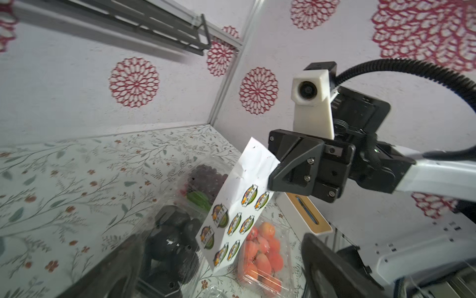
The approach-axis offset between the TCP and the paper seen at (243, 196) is 46 mm.
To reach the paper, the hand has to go right.
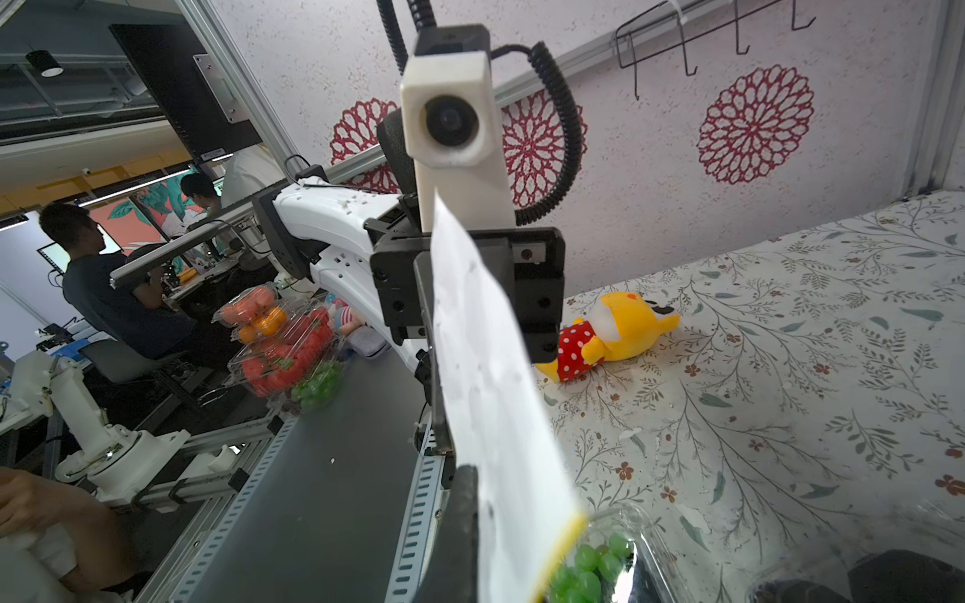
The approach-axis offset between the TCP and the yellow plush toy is 331 mm.
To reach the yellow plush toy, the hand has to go right.
